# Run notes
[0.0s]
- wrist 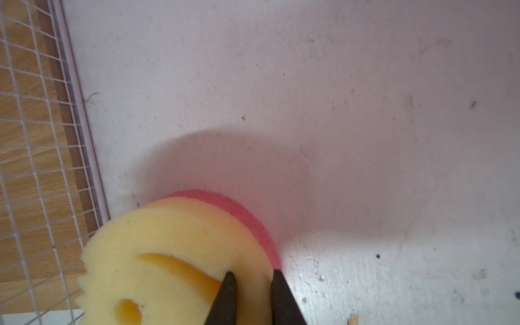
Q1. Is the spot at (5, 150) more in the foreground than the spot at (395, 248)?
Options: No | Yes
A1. No

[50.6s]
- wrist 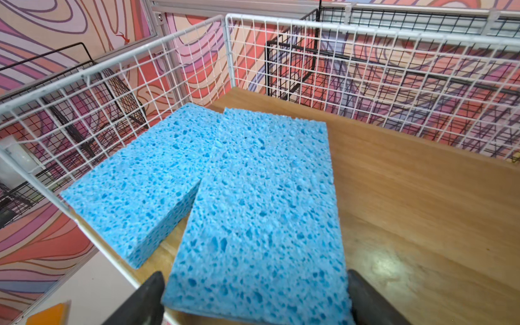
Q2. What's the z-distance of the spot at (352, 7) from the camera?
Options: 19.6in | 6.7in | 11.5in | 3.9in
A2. 11.5in

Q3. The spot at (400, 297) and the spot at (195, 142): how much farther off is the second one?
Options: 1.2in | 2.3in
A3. 2.3in

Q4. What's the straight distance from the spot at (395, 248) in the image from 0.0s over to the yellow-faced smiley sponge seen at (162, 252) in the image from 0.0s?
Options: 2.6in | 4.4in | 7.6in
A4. 4.4in

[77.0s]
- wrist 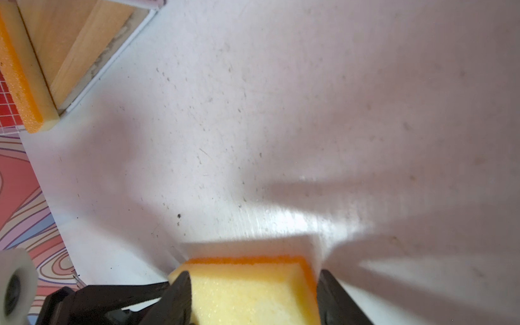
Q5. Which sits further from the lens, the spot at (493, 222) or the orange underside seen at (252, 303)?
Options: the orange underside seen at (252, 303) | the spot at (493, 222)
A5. the orange underside seen at (252, 303)

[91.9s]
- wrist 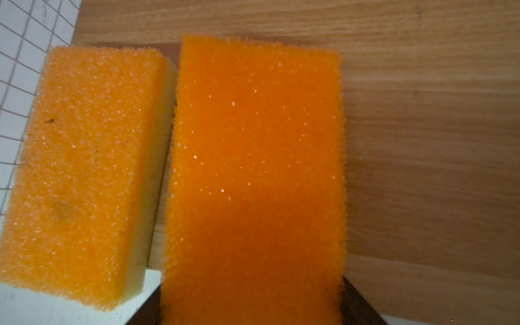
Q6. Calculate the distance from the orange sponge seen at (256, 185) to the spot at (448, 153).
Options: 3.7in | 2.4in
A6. 3.7in

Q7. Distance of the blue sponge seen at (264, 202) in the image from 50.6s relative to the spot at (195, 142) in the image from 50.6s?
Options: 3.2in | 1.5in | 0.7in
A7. 3.2in

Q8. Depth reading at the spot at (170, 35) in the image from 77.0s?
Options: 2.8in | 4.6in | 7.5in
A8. 4.6in

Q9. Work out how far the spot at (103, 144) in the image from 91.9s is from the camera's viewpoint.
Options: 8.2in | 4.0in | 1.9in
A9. 4.0in

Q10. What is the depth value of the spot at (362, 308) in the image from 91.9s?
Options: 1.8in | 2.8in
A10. 2.8in

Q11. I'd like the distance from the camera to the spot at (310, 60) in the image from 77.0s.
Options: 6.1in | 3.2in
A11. 3.2in

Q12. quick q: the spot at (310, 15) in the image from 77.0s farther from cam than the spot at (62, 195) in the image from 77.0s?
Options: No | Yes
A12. No

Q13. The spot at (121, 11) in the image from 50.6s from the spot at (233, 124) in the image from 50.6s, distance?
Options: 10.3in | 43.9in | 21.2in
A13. 21.2in

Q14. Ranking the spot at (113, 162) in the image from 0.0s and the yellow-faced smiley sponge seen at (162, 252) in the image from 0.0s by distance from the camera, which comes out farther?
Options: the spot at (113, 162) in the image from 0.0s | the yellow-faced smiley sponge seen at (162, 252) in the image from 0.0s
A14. the spot at (113, 162) in the image from 0.0s

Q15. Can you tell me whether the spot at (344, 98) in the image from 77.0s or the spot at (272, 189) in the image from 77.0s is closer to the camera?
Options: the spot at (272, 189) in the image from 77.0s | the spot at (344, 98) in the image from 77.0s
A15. the spot at (344, 98) in the image from 77.0s

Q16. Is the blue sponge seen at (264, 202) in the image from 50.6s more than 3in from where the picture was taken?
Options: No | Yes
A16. Yes

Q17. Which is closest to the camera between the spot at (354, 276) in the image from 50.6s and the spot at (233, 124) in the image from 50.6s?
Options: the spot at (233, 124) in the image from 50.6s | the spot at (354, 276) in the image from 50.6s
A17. the spot at (354, 276) in the image from 50.6s

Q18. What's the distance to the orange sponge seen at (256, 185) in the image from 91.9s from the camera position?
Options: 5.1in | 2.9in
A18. 2.9in

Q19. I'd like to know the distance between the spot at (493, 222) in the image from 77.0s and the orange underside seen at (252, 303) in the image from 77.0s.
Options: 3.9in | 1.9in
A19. 3.9in

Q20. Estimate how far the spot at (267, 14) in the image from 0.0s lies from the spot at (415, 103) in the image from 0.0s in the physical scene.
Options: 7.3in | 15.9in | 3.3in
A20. 3.3in

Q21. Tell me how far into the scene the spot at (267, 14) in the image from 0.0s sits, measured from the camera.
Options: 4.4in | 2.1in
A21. 4.4in

